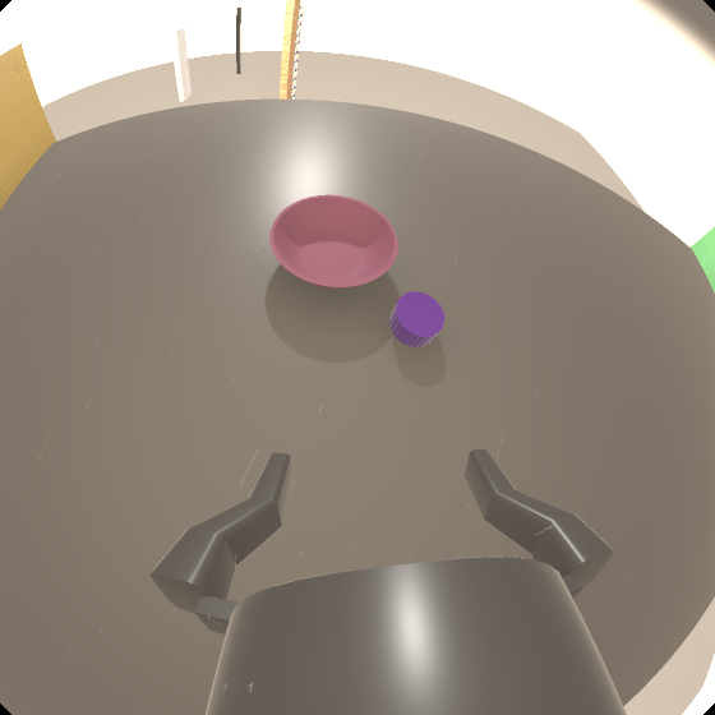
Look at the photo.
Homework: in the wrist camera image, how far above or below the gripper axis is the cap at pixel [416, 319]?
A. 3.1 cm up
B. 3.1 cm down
A.
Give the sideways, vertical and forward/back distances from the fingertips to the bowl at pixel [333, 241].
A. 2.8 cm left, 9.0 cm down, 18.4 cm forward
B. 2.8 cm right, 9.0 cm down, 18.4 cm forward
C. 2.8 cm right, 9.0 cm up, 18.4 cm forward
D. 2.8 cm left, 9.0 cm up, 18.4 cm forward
D.
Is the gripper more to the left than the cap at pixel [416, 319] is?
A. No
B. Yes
B.
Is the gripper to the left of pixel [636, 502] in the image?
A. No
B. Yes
B.
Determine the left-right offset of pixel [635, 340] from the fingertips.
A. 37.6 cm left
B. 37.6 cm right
B.
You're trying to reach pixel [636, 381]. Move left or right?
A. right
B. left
A.
